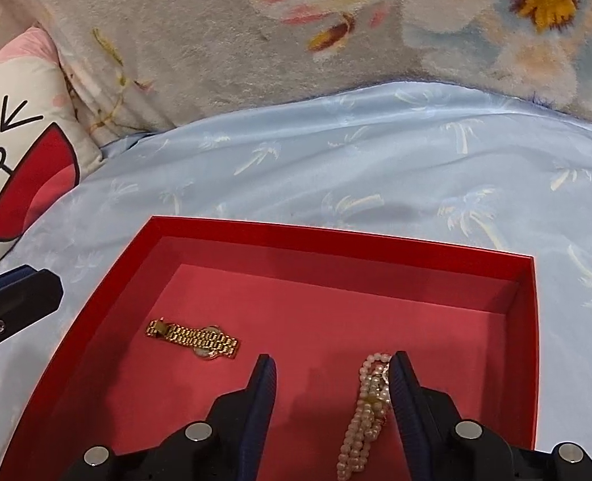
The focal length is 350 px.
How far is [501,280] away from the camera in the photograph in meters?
0.161

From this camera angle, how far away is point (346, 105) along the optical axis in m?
0.330

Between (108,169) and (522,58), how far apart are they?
47.9 centimetres

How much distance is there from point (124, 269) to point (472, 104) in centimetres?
32.0

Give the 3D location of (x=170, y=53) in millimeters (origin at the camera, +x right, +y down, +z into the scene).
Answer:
(-153, -225, 360)

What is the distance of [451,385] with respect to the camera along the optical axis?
0.154 meters

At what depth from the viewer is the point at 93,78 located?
0.427 meters

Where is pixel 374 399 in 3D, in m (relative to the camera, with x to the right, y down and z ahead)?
(0.037, 0.076, 0.152)

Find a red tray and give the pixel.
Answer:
(330, 236)

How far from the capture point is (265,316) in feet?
0.706

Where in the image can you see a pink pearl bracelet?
(362, 430)

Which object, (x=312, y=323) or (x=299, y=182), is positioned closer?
(x=312, y=323)

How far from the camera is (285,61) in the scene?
0.338 meters

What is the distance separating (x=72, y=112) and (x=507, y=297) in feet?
2.040

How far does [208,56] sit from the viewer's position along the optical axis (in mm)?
355

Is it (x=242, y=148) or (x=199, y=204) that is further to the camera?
(x=242, y=148)

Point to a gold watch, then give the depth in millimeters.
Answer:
(194, 339), 210 millimeters

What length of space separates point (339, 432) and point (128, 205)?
0.309 metres

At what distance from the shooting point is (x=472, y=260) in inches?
6.37

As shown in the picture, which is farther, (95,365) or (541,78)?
(541,78)
